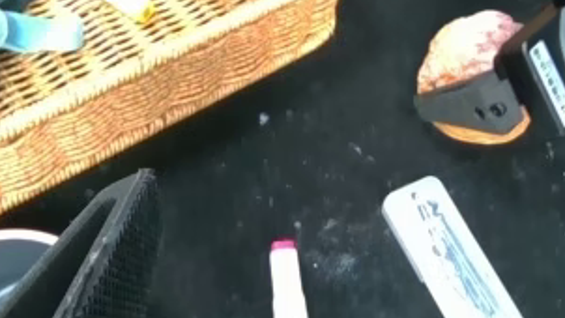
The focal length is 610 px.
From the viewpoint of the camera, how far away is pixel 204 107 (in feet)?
1.16

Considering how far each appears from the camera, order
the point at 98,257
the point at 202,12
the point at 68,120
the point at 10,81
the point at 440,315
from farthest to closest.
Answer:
the point at 202,12 > the point at 10,81 > the point at 440,315 > the point at 68,120 > the point at 98,257

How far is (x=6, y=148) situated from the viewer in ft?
0.89

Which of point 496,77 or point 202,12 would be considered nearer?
point 496,77

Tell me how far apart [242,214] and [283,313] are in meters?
0.06

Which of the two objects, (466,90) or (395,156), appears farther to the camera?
(395,156)

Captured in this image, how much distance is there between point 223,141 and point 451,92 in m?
0.13

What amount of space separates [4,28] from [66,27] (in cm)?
3.1

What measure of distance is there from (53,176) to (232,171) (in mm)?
91

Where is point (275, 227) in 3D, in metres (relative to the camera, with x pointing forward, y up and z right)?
(0.325, -0.037, -0.003)

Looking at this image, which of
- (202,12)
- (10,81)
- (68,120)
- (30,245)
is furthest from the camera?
(202,12)

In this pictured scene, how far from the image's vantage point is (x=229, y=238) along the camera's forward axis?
32.0 centimetres

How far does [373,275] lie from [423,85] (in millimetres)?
117

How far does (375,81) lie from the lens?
37.3cm

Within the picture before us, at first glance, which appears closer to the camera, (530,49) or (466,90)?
(530,49)

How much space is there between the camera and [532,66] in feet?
0.87

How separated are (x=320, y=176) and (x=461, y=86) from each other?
3.58 inches

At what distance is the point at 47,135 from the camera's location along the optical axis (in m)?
0.28

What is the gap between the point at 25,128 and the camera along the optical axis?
265 millimetres

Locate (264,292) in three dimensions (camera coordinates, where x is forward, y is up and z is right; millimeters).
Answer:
(309, -69, -8)

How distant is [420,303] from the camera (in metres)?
0.31

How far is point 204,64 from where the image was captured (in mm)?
316

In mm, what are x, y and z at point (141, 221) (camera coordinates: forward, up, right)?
(115, -12, -26)
